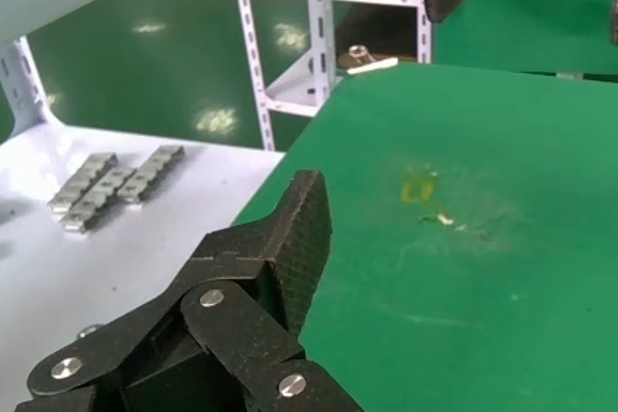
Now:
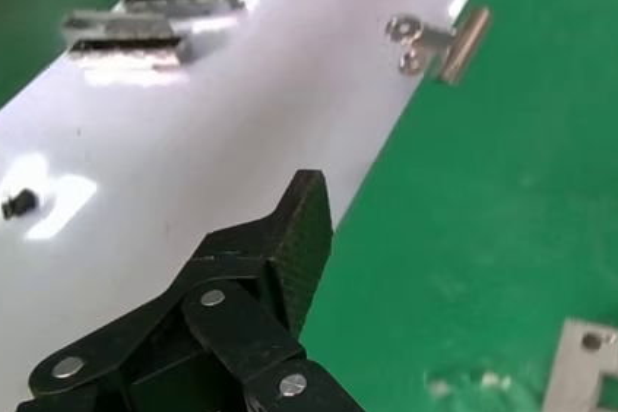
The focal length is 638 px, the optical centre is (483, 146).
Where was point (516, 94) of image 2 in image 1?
hidden
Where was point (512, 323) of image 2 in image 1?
out of view
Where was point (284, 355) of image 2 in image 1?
on the gripper
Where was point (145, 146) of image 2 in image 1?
out of view
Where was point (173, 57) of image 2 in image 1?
out of view
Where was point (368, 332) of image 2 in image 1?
out of view
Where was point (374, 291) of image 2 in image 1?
out of view
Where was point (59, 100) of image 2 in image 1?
out of view
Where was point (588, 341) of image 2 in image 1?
out of view
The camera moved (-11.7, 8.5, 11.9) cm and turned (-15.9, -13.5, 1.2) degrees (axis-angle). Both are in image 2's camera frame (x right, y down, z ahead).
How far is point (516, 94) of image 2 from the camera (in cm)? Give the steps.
Match in image 1: hidden, so can't triangulate
Depth by eye ~ 39.5 cm
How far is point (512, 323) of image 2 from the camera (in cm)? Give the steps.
Match in image 1: out of view, so can't triangulate
Depth by eye ~ 29.7 cm
